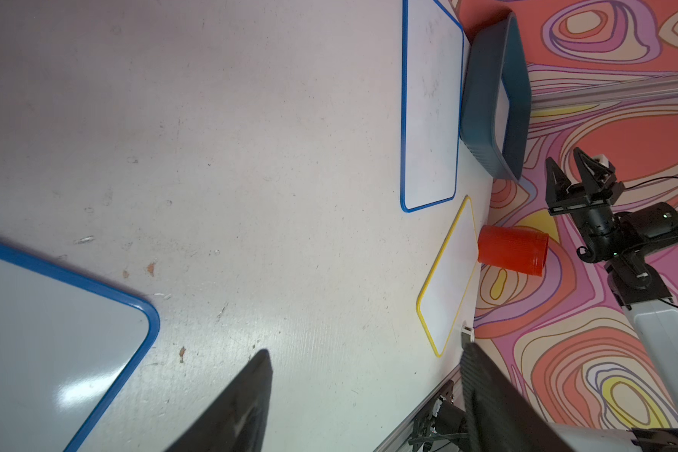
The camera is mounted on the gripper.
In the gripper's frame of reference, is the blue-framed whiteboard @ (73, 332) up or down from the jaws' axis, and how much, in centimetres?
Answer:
down: 2.6
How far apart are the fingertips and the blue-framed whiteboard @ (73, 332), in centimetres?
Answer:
16.3
